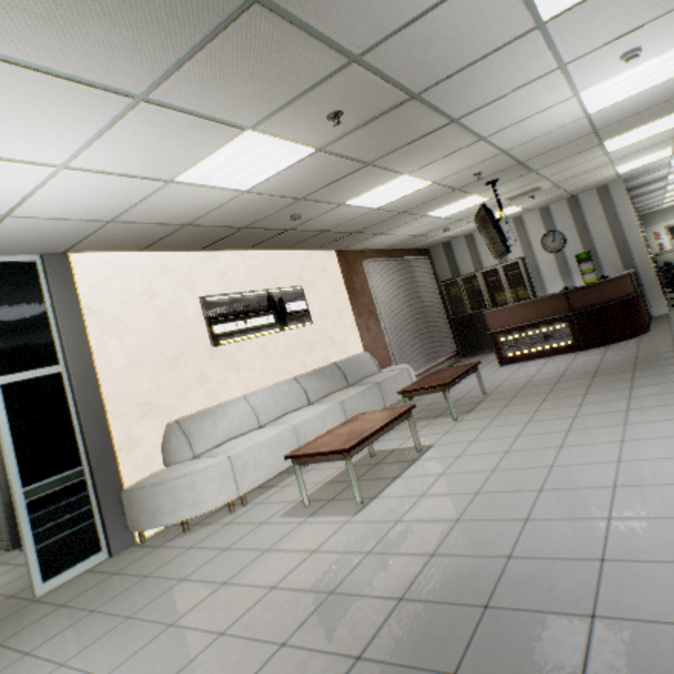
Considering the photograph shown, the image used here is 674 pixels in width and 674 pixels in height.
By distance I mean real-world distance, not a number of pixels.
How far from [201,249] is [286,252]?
7.03ft

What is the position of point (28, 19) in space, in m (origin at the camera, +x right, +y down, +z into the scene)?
(-1.38, -1.43, 2.00)

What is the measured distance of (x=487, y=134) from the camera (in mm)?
5546

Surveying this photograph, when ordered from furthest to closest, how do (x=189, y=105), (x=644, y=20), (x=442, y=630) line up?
1. (x=644, y=20)
2. (x=189, y=105)
3. (x=442, y=630)

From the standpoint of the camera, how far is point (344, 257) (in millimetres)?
10443

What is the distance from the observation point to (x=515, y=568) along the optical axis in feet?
9.91

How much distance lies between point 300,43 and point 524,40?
1.87m

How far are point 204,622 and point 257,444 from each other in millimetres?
2680

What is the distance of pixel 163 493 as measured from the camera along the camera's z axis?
16.9ft

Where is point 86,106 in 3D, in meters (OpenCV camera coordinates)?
(-1.51, -1.40, 2.76)

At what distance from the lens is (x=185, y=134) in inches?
136

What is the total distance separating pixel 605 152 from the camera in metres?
8.45

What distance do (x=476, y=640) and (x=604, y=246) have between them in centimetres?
1192

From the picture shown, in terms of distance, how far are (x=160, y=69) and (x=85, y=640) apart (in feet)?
12.5

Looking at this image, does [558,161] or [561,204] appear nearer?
[558,161]

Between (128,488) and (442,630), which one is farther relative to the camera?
(128,488)

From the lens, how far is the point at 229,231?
6.40 metres

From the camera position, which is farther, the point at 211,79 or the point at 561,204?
the point at 561,204

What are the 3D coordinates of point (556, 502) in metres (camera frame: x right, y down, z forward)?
(1.54, 1.15, 3.72)

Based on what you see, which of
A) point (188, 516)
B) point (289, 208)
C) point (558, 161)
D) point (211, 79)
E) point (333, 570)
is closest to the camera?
point (211, 79)

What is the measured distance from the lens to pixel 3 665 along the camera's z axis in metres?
3.45

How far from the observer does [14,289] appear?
488cm

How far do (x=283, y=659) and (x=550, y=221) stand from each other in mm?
12447
